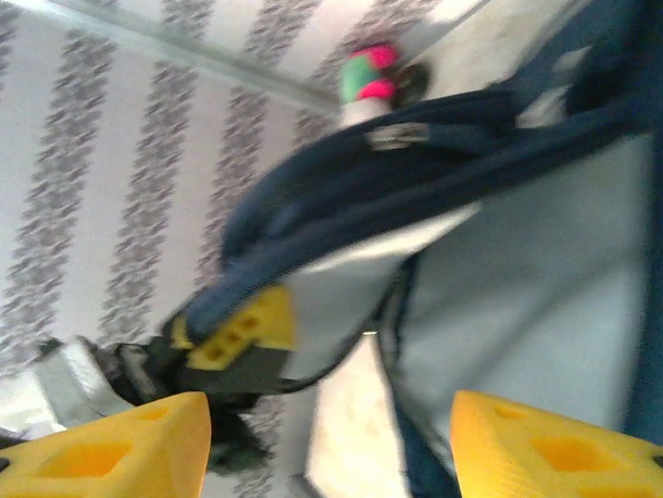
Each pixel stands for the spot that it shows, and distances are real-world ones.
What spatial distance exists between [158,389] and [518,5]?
0.53 metres

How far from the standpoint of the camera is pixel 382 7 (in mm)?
596

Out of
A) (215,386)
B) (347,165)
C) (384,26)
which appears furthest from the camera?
(384,26)

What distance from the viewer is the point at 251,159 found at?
798mm

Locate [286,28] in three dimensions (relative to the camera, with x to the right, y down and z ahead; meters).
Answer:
(-0.072, -0.349, 0.674)

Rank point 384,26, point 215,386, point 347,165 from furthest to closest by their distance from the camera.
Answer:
point 384,26 > point 215,386 > point 347,165

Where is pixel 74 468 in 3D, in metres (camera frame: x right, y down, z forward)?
(-0.042, 0.036, 0.069)

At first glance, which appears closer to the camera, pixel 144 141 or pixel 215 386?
pixel 215 386

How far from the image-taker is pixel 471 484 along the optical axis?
8.2 centimetres

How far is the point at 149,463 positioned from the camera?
0.06m

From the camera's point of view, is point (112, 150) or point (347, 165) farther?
point (112, 150)

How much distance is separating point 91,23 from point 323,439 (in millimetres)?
779

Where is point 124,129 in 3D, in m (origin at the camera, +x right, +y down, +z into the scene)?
(-0.345, -0.199, 0.706)

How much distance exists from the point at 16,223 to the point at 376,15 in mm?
618

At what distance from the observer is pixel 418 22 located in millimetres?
615

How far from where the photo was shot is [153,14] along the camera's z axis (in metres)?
0.68

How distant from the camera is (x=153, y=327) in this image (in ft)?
2.34

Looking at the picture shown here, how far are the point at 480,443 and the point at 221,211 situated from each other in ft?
2.42

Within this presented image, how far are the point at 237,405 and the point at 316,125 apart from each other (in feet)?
2.28

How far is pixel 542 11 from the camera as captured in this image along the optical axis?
450 millimetres

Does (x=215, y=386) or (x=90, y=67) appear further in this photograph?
(x=90, y=67)

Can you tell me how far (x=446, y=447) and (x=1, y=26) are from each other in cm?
82.8

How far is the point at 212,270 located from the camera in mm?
759
